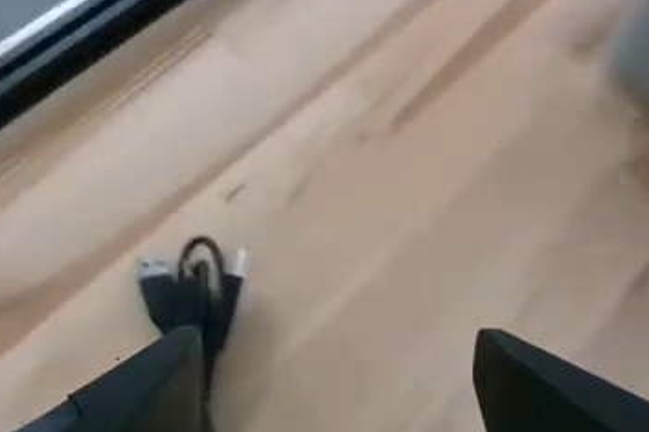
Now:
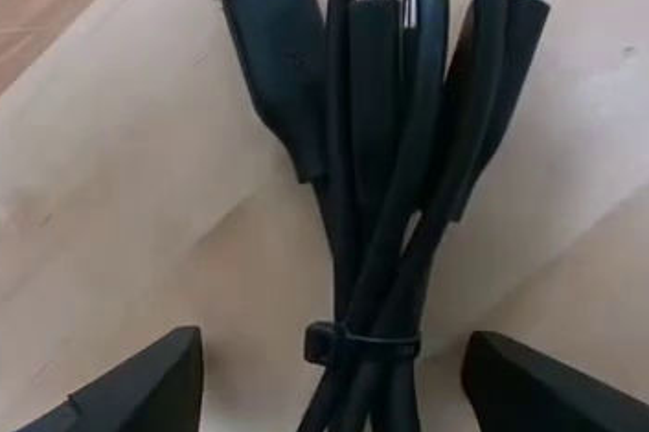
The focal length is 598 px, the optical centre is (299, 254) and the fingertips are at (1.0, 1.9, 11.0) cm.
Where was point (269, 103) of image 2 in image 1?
[155, 316]
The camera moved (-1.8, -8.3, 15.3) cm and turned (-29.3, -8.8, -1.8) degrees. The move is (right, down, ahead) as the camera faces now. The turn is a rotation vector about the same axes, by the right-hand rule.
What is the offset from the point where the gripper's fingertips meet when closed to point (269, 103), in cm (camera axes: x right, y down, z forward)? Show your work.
Match in image 1: (155, 316)
Lens distortion: small
Corrected for the turn = (155, 316) rotated by (29.3, 8.8, 1.8) degrees = (247, -6)
Disparity in y = -6 - 103 = -109 px
Pixels from centre = -6 - 254 = -260 px
Depth = (focal length × move down - pixels from centre × move ahead) / disparity = (598 × (-8.3) - (-260) × 15.3) / (-109) = (-4963.4 - (-3978)) / (-109) = -985.4 / (-109) = 9.0 cm
Right of the camera = (x - centre x) × depth / focal length = (269 - 299) × 9.0 / 598 = -0.5 cm
Down from the camera = (y - centre y) × depth / focal length = (103 - 254) × 9.0 / 598 = -2.3 cm
From the fingertips = (right, down, depth) - fingertips = (-0.5, -2.3, 9.0) - (1.0, 1.9, 11.0) = (-1.5, -4.2, -2.0) cm
If I closed now, would that point be between the fingertips? no
